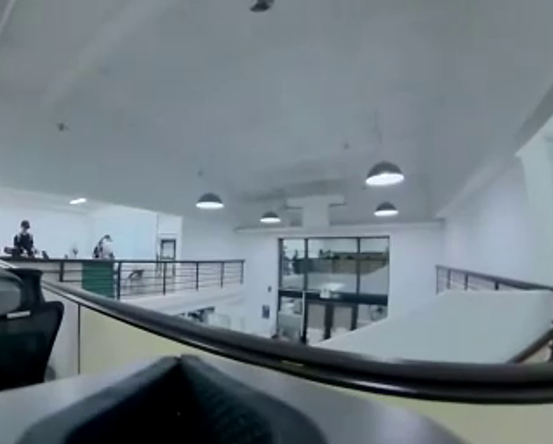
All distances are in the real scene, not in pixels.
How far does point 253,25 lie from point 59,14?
1968 millimetres

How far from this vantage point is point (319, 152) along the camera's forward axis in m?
4.796

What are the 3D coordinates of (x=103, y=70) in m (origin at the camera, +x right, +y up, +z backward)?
(-1.983, 1.938, -2.471)

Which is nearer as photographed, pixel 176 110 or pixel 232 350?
pixel 232 350

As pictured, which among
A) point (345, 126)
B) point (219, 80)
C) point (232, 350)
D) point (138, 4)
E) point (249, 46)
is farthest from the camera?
point (345, 126)

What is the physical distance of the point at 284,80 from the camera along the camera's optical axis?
124.35 inches

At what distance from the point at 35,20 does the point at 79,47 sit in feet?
1.920

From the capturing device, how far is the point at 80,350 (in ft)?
2.653

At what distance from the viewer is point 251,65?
2.874m

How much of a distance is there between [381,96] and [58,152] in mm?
4683

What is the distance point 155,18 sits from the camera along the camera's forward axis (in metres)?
2.037

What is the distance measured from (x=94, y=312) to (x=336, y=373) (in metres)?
0.853

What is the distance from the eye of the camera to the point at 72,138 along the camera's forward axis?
3045mm

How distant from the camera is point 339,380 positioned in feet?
1.598

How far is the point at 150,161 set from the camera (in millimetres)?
4319

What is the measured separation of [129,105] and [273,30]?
2275mm

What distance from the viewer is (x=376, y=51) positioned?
8.985 feet

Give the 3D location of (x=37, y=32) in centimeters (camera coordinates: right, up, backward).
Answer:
(-228.7, 209.5, -160.8)

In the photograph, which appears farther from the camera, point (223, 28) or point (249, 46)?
point (249, 46)

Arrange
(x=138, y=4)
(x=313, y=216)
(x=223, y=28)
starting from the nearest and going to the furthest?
(x=138, y=4)
(x=223, y=28)
(x=313, y=216)

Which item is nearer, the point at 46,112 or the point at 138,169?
the point at 46,112

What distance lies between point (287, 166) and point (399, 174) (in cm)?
233.2

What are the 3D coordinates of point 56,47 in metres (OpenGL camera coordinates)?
(-2.265, 2.042, -1.901)
